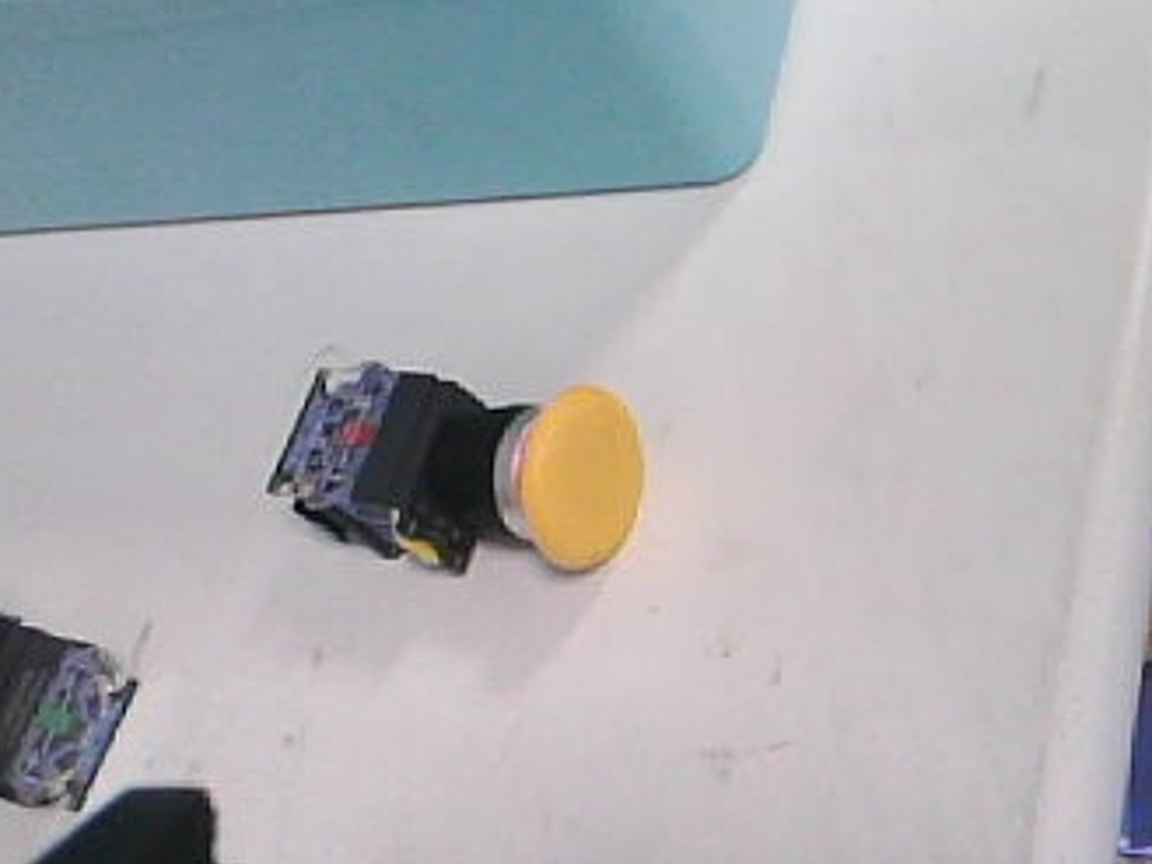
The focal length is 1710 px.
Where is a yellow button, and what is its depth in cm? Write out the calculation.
Pixel: (576, 466)
Edge pixels: (579, 386), (579, 568)
Size in pixels = 568 − 386 = 182 px
Actual size ≈ 3.7 cm
Distance from the camera = focal length × actual size ÷ size in pixels = 1710 × 3.7 ÷ 182 = 34.8 cm
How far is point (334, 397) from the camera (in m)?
0.375
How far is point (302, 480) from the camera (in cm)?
36.6
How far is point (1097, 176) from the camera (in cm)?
37.0
